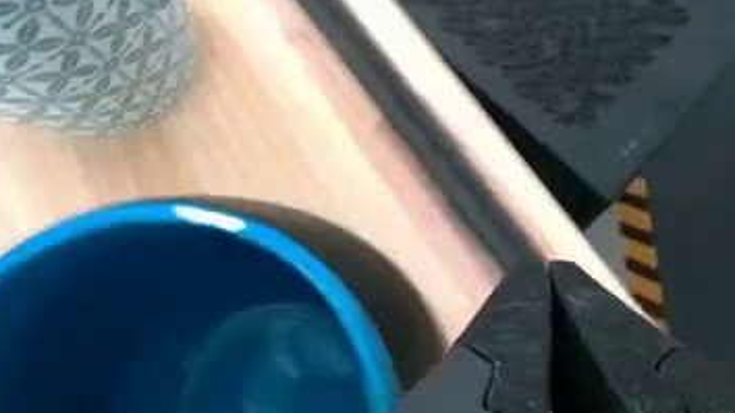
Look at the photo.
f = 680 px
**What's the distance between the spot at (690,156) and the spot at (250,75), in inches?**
About 43 inches

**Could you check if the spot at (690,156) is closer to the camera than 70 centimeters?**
No

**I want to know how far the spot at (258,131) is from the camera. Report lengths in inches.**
About 9 inches

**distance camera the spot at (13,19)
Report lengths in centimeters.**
About 16 centimeters

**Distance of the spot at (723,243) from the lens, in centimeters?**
About 109 centimeters

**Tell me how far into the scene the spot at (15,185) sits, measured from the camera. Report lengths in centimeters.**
About 25 centimeters

